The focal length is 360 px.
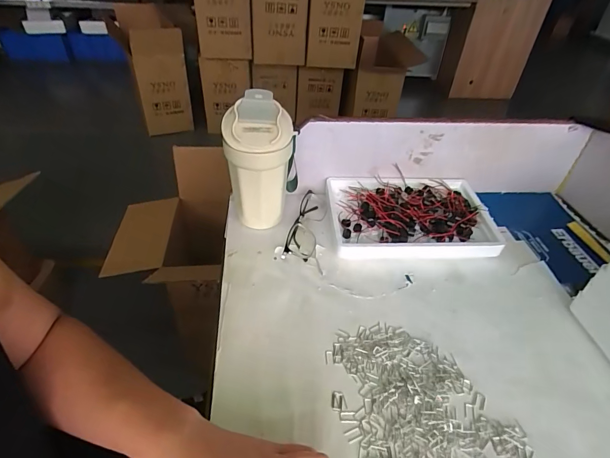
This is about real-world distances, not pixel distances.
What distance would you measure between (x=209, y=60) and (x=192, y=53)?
58.5 cm

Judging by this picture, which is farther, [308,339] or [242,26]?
[242,26]

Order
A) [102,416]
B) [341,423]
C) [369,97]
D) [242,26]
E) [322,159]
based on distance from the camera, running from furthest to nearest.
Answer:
[369,97], [242,26], [322,159], [341,423], [102,416]

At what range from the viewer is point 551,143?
23.31 inches

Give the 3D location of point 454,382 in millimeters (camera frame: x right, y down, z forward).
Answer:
(154, 158, 375)

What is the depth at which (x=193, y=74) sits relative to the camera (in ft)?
7.999

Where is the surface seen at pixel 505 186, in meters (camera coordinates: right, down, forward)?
(0.355, -0.075, 0.645)

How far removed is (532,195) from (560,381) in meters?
0.374

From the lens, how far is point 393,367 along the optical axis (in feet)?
1.263

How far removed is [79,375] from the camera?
0.321 meters

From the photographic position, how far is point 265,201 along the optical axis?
0.511 metres

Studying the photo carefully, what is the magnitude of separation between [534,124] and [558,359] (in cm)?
35.7

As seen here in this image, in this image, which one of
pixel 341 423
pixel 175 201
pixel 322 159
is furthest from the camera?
pixel 175 201

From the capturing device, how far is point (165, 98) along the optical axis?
210.9 cm

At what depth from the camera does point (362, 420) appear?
0.344 metres

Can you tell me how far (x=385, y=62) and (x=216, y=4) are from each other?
102.3cm

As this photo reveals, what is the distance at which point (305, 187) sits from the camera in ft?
1.995

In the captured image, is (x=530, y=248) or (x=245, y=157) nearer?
(x=245, y=157)

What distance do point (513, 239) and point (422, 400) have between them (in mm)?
330

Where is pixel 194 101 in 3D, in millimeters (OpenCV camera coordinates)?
(-715, -825, 2359)

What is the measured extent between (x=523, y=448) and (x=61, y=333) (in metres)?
0.450

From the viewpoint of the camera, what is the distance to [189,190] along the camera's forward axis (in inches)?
42.00

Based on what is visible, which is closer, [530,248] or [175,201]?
[530,248]
